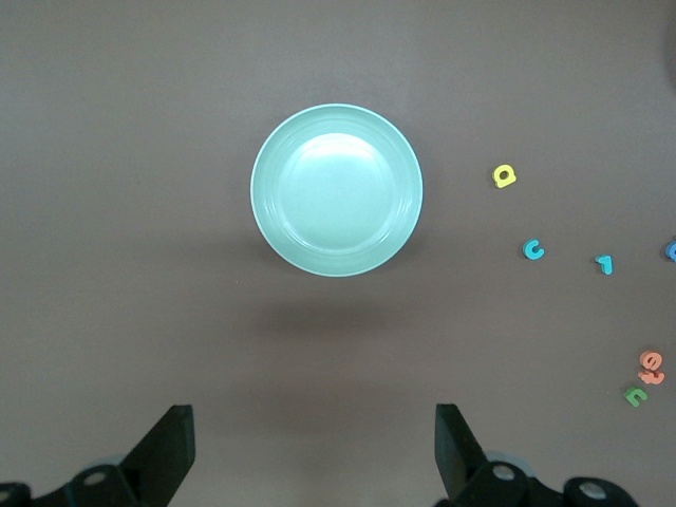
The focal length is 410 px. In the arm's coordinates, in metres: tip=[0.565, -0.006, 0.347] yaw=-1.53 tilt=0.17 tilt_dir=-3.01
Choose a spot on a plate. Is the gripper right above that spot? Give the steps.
Plate: pixel (336, 180)
Spot straight below the gripper: (327, 237)
Gap right in the picture ≈ 0.012 m
Gap up in the picture ≈ 0.070 m
Picture right, in the arm's axes = (cos(yaw), sin(yaw)) = (cos(-1.53), sin(-1.53)) = (0.041, -0.999)
Picture up, in the arm's axes = (-sin(yaw), cos(yaw)) = (0.999, 0.041)
Move = gap right × picture right + gap up × picture up = 0.012 × (0.041, -0.999) + 0.070 × (0.999, 0.041) = (0.070, -0.009) m
Goal = tip + move = (0.565, -0.006) + (0.070, -0.009) = (0.635, -0.015) m
Length of the move = √(0.070² + (-0.009)²) = 0.071 m
Lined up (within 0.02 m)? 0.071 ≥ 0.02, so no
